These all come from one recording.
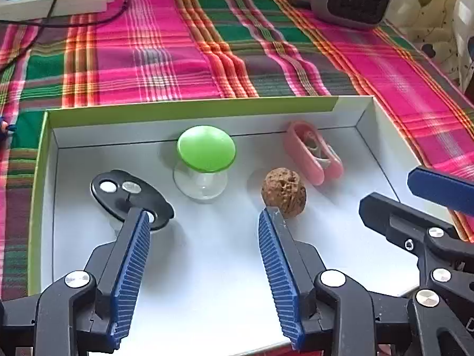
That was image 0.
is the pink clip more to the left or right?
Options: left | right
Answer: right
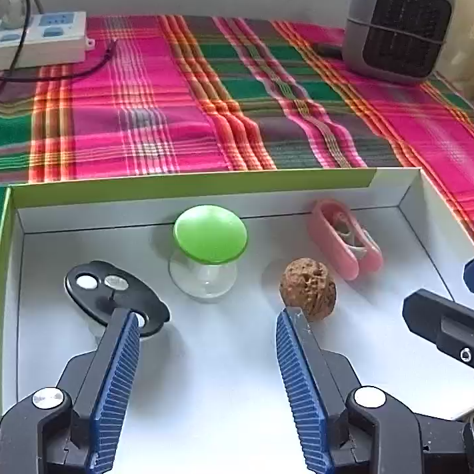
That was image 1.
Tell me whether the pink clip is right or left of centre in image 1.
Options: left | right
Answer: right
